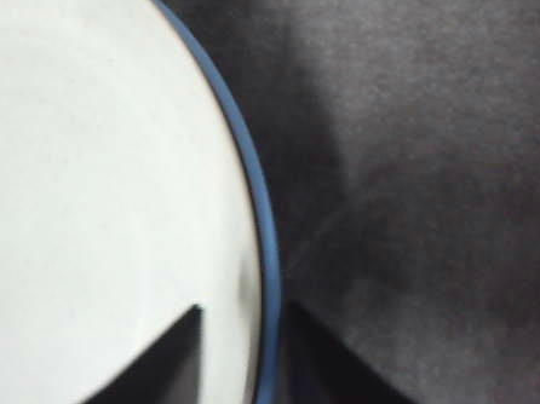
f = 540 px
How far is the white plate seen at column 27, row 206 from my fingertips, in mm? 86 millimeters
